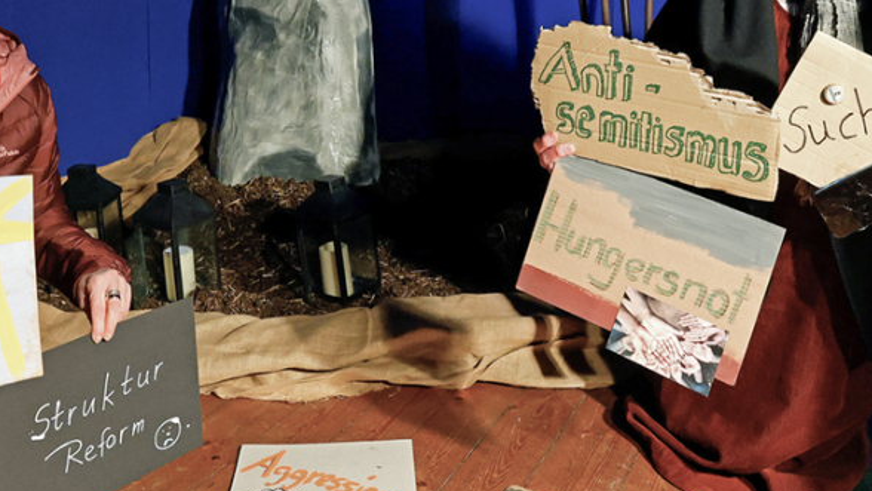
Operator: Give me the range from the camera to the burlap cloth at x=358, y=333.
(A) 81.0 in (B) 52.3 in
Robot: (A)
